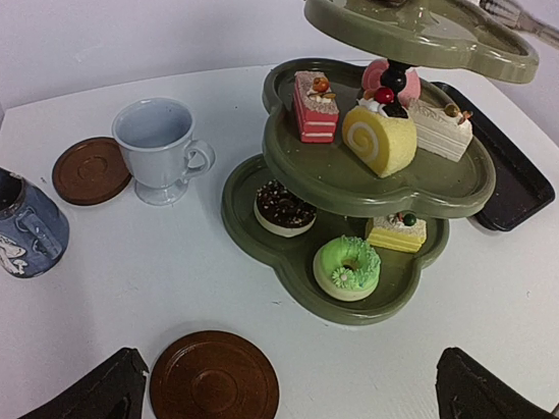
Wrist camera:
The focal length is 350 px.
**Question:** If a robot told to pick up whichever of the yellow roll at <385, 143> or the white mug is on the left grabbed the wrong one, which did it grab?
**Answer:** the yellow roll

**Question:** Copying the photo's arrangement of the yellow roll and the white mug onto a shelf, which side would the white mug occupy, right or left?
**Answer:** left

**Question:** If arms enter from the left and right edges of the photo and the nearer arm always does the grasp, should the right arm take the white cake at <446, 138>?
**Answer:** yes

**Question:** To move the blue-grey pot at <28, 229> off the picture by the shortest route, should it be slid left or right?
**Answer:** left

